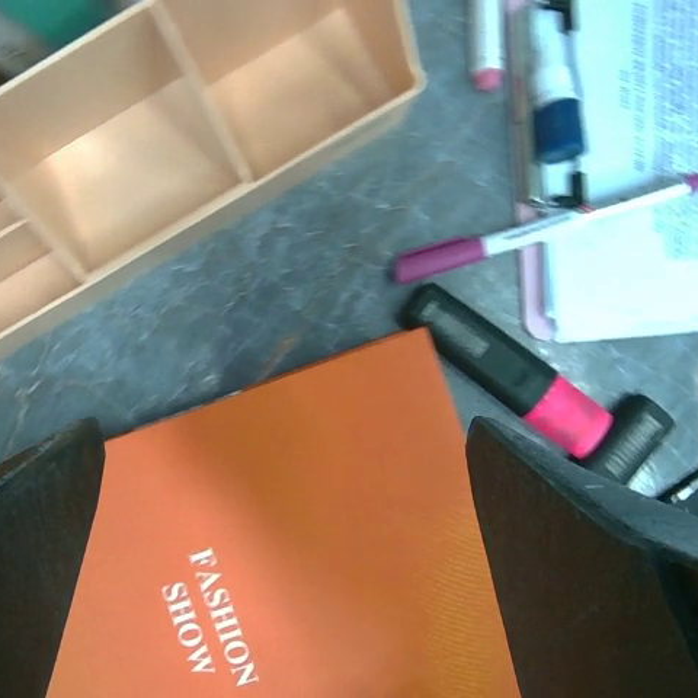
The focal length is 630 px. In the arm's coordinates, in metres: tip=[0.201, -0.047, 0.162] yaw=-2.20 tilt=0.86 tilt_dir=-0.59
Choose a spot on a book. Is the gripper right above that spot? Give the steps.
Book: at (288, 578)
Where the gripper would land: (299, 389)
Gap right in the picture ≈ -0.005 m
Gap up in the picture ≈ -0.078 m
Picture right, in the arm's axes = (cos(yaw), sin(yaw)) = (cos(-2.20), sin(-2.20)) = (-0.589, -0.808)
Picture up, in the arm's axes = (-sin(yaw), cos(yaw)) = (0.808, -0.589)
Move = gap right · picture right + gap up · picture up = -0.005 · (-0.589, -0.808) + (-0.078) · (0.808, -0.589) = (-0.060, 0.050) m
Goal = tip + move = (0.201, -0.047) + (-0.060, 0.050) = (0.141, 0.003) m
Distance to move = √((-0.060)² + 0.050²) = 0.078 m
Lined up (within 0.02 m)? 0.078 ≥ 0.02, so no
